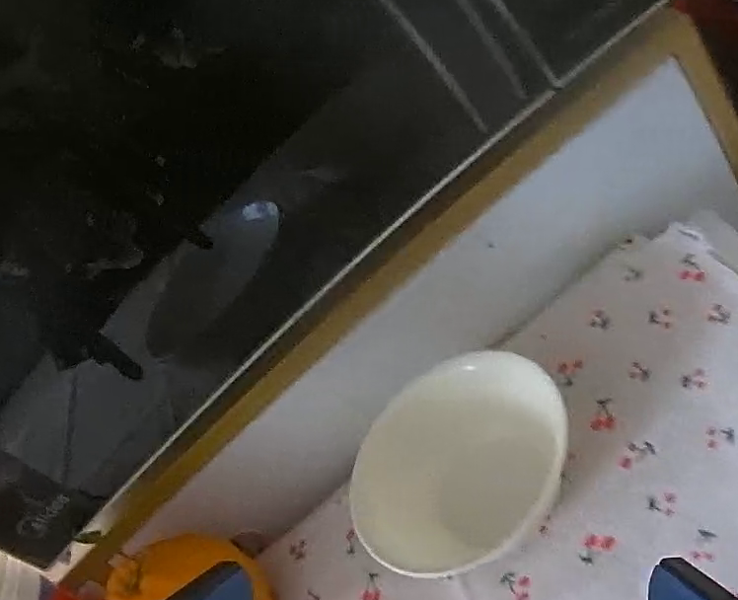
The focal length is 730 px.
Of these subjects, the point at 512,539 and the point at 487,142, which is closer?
the point at 512,539

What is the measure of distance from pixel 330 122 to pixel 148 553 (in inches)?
9.68

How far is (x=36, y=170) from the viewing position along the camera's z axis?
26.9cm

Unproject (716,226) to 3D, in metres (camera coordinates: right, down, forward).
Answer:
(0.182, -0.043, 0.358)

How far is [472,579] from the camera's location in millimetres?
330

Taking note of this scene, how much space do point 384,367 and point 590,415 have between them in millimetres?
123

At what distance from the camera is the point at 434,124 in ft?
0.988

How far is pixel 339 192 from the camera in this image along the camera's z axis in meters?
0.309

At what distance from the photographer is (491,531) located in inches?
13.20

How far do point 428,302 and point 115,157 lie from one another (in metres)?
0.191

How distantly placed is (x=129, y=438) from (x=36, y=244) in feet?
0.362

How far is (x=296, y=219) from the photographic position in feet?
1.020

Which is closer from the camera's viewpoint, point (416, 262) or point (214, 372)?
point (214, 372)

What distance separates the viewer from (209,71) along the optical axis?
0.269 meters

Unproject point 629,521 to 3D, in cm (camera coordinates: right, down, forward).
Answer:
(11.3, 9.5, 29.4)

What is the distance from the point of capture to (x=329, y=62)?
27.8 centimetres

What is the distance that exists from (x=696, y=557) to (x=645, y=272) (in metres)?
0.154

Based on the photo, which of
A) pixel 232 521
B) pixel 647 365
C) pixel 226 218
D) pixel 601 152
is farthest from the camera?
pixel 232 521

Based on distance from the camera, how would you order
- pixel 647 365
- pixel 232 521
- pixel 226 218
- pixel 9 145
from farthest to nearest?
pixel 232 521
pixel 647 365
pixel 226 218
pixel 9 145

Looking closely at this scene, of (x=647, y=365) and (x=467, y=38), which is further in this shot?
(x=647, y=365)

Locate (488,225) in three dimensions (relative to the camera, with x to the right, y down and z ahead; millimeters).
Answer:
(63, -40, 387)

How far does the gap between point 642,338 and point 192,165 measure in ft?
0.737

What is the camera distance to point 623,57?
0.356 m
